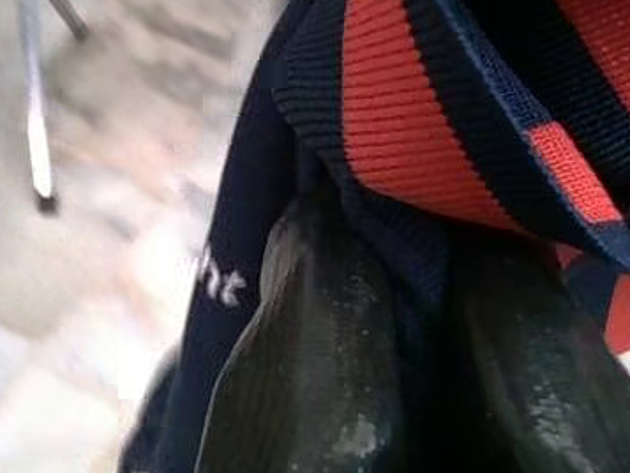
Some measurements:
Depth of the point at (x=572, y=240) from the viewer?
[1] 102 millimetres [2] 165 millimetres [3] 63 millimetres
3

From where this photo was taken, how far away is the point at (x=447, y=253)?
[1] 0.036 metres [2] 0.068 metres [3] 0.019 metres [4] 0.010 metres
2

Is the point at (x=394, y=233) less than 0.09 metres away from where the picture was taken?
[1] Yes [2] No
1

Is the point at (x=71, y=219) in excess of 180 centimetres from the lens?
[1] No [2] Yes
1

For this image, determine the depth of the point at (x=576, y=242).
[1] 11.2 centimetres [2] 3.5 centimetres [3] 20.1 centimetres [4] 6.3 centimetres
4

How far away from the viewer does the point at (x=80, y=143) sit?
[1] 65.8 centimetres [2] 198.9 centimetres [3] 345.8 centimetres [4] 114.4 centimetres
4

